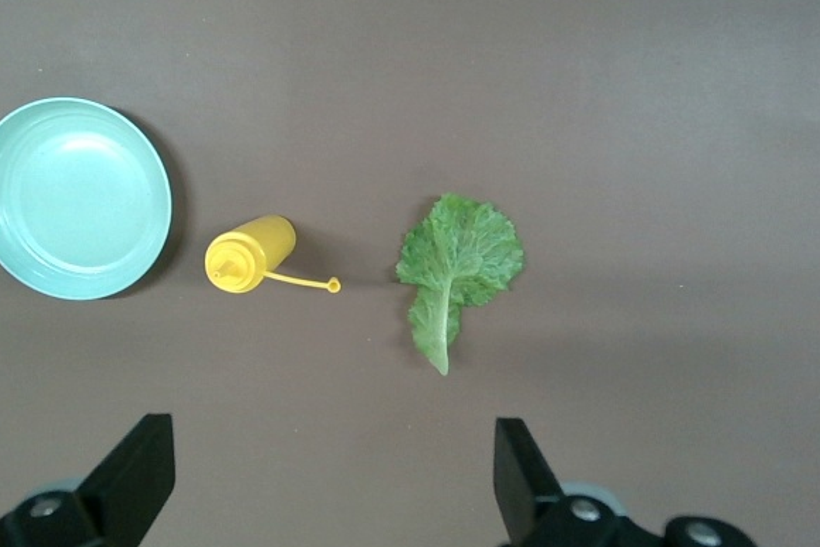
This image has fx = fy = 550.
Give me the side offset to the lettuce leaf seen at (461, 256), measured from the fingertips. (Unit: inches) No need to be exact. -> Right: 4 inches.
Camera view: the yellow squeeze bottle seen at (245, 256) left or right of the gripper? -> Left.
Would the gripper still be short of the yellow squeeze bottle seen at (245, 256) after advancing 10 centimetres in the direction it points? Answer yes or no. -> Yes.
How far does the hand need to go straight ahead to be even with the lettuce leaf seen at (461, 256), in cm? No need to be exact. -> 37 centimetres.
